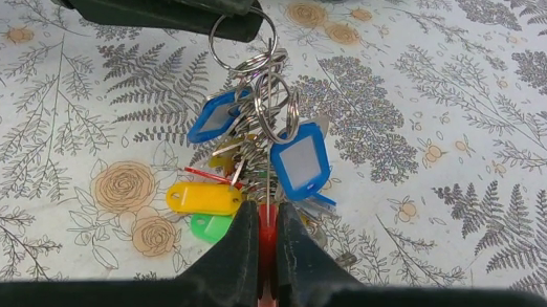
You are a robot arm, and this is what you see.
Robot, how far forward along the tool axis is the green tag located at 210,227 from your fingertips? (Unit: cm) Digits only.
4.9
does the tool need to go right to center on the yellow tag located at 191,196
No.
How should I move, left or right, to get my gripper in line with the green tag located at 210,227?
left
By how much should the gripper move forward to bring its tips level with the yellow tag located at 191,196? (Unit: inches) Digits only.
2.5
